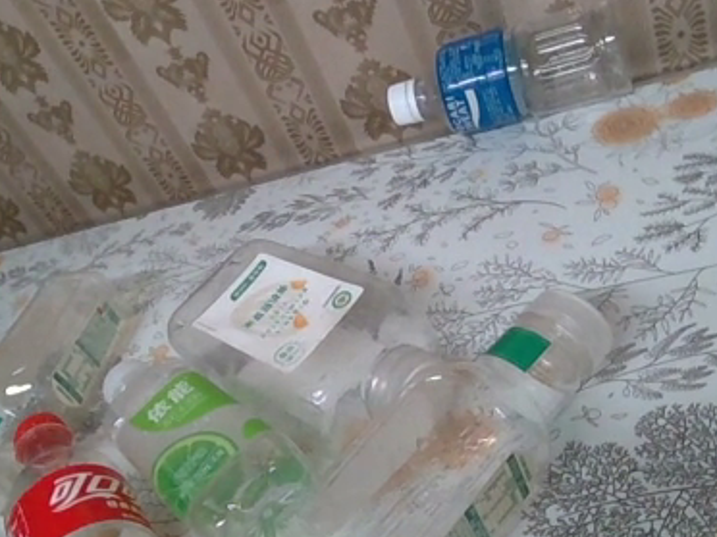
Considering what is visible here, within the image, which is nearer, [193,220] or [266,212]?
[266,212]

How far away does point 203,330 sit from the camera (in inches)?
16.05

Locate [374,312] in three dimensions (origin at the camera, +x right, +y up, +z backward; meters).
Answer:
(0.008, -0.022, -0.369)

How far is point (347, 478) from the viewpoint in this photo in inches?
11.71

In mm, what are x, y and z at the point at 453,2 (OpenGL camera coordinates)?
(66, 184, -523)

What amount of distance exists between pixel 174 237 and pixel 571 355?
14.80 inches

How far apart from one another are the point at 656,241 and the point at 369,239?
0.589ft

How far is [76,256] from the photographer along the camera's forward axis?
64.9 cm

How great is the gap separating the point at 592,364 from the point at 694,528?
0.07 meters

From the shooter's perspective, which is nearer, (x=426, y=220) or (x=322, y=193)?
(x=426, y=220)

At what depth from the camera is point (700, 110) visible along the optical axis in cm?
46.2

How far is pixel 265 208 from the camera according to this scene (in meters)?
0.58

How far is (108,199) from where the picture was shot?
70.2 cm

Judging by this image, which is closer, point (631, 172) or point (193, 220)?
point (631, 172)

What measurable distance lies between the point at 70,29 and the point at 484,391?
1.507 feet

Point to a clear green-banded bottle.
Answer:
[461, 482]

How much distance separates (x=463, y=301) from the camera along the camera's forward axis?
1.392 ft

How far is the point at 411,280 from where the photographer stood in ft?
1.49
